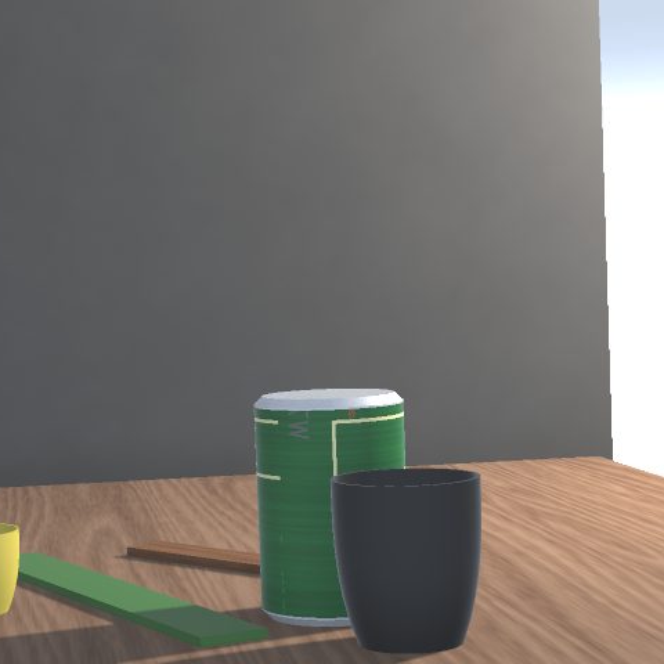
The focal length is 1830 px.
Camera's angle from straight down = 88°
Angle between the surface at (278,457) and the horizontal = 90°
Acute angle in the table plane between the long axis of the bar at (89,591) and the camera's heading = 31°
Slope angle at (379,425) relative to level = 90°
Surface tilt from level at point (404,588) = 81°
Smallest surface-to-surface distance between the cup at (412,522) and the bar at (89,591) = 41 mm
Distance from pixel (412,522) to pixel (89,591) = 238 mm
